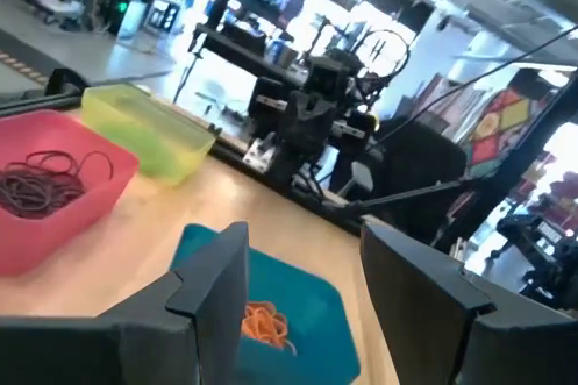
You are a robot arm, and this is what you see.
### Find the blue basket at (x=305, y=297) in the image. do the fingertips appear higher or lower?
Higher

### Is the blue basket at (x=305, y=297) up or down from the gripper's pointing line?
down

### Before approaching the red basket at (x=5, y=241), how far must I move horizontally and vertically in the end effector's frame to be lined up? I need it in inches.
left 8.4, down 3.4

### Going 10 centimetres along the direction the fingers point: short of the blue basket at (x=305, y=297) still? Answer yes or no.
Yes

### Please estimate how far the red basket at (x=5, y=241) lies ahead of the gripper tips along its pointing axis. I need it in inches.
6.1

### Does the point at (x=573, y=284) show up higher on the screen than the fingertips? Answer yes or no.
No

